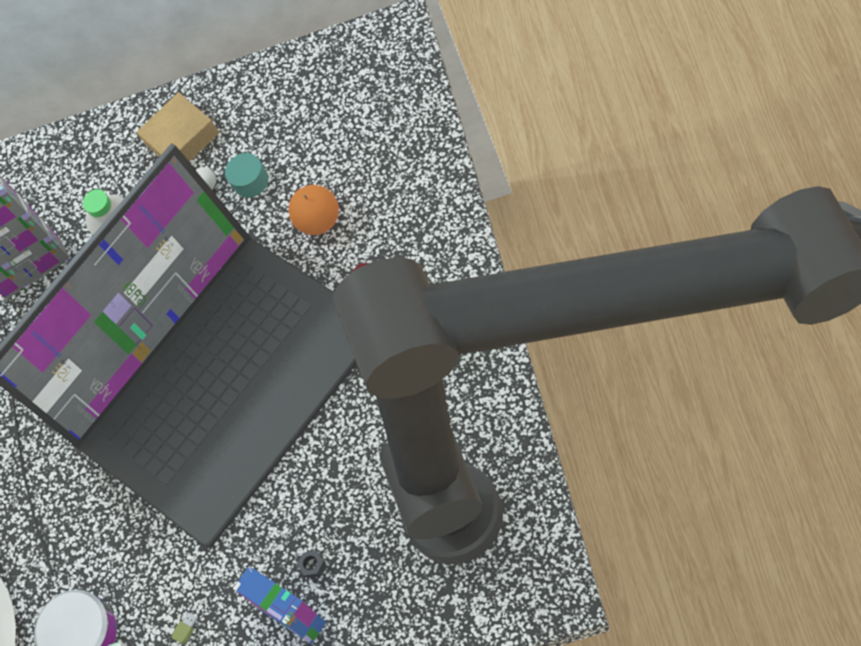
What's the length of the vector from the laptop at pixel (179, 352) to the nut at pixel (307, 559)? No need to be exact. 0.3 metres.
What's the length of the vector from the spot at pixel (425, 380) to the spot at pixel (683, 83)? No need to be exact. 1.4 metres.
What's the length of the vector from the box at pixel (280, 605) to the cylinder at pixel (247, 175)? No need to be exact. 0.6 metres.
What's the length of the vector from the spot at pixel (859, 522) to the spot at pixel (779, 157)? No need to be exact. 0.6 metres.
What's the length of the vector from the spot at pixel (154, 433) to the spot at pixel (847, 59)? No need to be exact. 1.3 metres.
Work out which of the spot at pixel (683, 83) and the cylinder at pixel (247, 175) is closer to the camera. The cylinder at pixel (247, 175).
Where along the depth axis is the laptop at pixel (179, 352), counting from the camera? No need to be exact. 1.9 metres.
